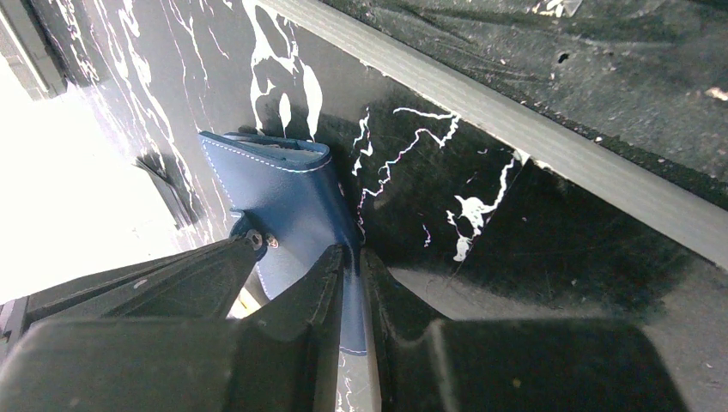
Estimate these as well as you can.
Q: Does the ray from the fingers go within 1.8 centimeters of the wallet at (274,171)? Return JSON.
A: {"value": false}
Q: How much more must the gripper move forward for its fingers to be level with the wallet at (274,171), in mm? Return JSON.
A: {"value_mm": 14}
